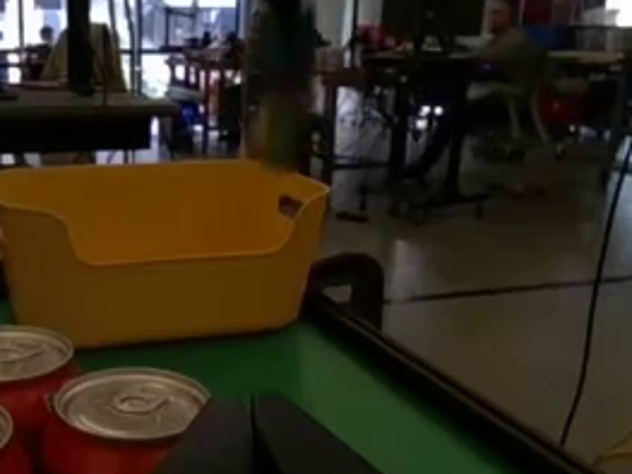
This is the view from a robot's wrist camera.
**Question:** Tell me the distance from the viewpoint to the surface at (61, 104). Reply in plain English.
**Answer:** 107 cm from the camera.

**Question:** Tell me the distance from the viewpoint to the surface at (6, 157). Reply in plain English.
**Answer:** 111 cm from the camera.

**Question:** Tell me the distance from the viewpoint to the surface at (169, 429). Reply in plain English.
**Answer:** 24 cm from the camera.

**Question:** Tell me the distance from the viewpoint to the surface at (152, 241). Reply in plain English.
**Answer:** 70 cm from the camera.

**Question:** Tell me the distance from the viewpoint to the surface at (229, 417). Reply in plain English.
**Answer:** 9 cm from the camera.

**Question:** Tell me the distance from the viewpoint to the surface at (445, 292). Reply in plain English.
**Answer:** 357 cm from the camera.

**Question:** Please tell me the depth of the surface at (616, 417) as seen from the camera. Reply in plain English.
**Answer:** Looks like 252 cm.

